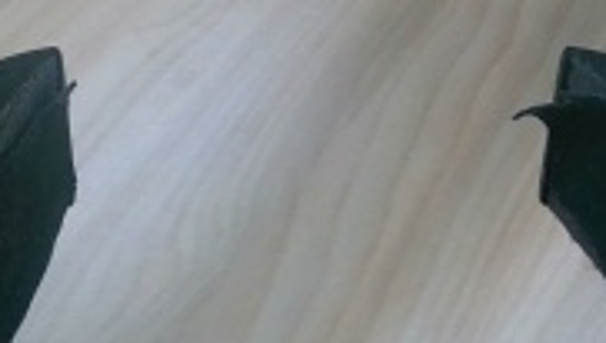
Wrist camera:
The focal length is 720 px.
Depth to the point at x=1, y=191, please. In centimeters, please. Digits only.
7.7
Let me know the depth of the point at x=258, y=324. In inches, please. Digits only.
10.0
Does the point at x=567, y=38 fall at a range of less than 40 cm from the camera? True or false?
True.
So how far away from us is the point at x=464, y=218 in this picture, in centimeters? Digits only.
27.4
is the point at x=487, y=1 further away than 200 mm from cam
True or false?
True.
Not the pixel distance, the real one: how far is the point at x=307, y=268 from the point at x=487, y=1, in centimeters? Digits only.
14.5
